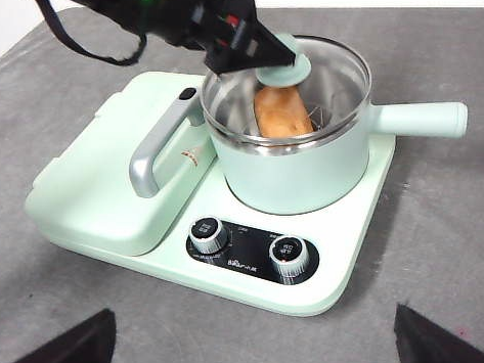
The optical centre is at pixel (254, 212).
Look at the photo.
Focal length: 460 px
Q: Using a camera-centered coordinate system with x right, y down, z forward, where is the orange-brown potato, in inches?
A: (1.0, -3.4, 16.4)
